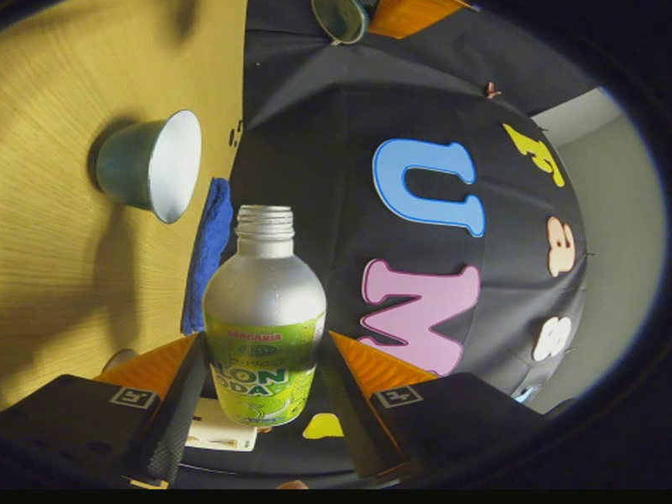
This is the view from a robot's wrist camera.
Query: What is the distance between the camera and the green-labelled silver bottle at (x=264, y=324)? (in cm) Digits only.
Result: 10.9
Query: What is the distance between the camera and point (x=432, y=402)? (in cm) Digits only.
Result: 7.7
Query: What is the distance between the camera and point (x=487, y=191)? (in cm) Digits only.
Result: 65.7
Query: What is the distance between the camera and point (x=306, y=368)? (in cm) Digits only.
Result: 13.0
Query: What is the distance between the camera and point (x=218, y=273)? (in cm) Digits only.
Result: 11.8
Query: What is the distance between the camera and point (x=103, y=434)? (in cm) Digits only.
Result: 3.6
